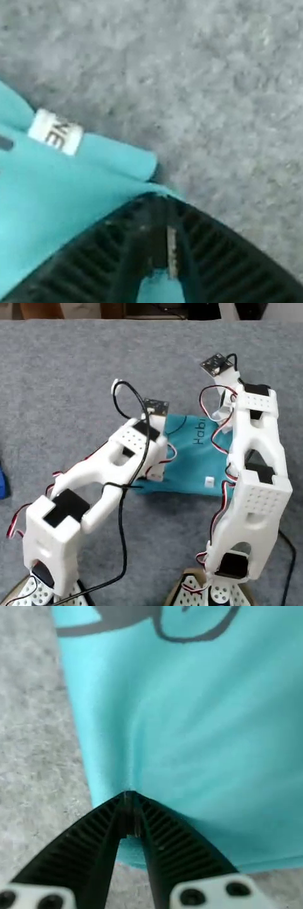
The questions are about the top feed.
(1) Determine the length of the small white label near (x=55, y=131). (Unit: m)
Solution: I'd say 0.01 meters.
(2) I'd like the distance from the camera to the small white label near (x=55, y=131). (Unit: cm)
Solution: Its depth is about 12 centimeters.
